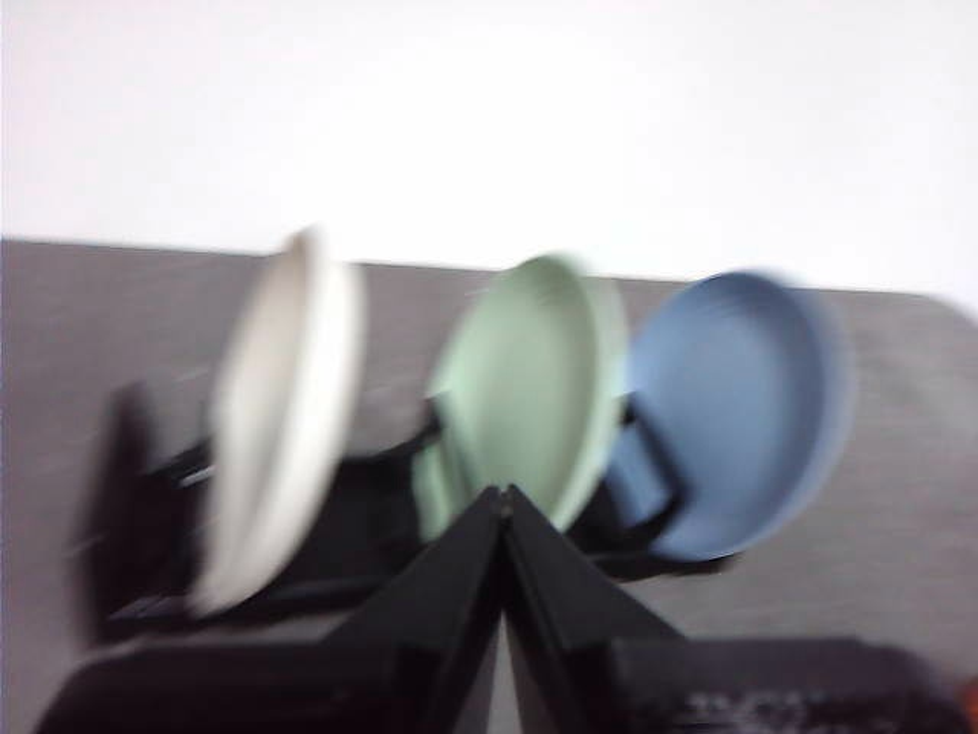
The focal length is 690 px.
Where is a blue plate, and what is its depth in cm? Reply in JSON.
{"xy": [738, 381], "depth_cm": 48.8}
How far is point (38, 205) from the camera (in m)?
0.64
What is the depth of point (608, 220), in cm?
82.8
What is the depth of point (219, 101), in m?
0.63
